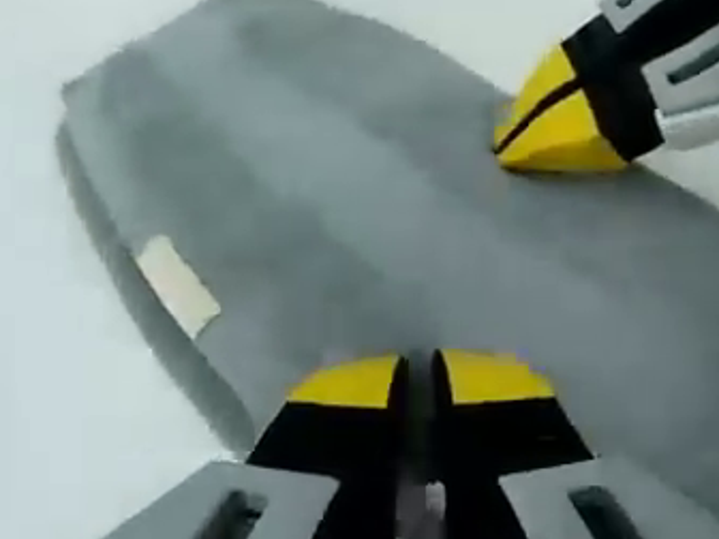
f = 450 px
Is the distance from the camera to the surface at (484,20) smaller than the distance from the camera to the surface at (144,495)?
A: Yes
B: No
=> B
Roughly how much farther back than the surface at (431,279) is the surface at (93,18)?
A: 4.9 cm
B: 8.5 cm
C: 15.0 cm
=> C
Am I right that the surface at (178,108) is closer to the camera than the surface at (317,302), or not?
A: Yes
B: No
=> B
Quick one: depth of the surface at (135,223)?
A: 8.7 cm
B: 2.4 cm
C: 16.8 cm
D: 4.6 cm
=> C
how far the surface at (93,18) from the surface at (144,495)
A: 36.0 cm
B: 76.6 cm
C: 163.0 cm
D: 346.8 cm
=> A
